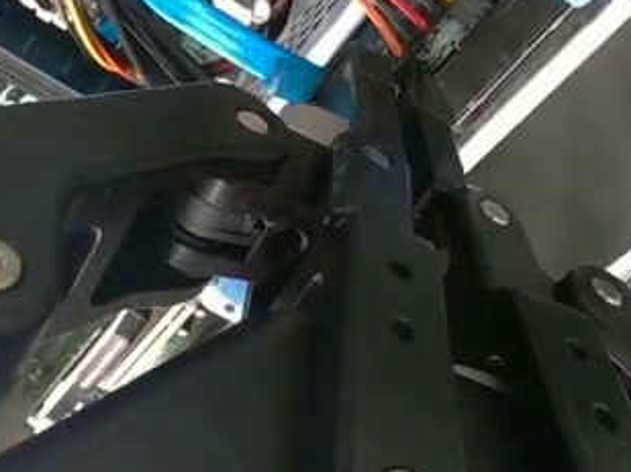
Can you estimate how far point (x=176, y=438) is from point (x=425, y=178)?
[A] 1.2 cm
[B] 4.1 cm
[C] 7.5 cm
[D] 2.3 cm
C
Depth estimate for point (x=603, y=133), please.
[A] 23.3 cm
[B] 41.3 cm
A
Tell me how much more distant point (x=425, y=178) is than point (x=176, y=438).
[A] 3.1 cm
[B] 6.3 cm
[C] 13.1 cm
B
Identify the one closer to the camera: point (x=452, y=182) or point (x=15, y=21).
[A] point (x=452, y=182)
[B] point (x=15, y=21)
A
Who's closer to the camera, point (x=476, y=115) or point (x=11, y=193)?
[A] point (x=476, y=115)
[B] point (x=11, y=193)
B
